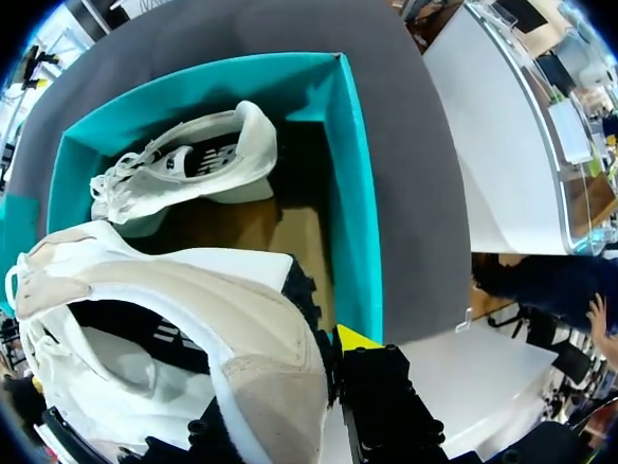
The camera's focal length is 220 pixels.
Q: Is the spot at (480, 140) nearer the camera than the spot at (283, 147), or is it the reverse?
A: The spot at (283, 147)
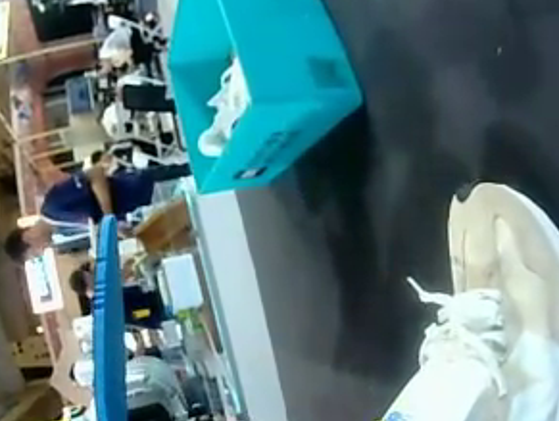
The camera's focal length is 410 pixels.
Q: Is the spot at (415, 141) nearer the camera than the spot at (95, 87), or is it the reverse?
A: The spot at (415, 141)
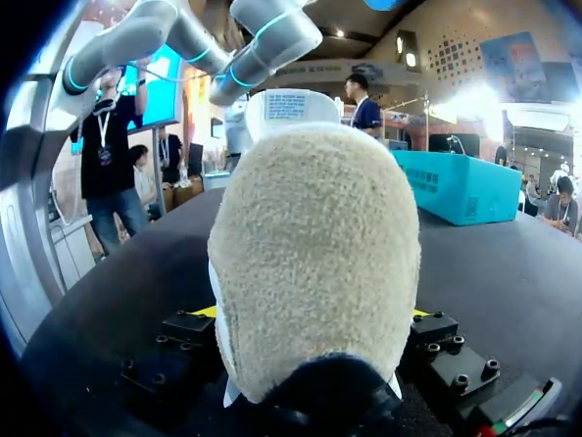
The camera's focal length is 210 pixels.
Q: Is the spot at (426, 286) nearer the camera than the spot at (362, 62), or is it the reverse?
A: The spot at (426, 286)
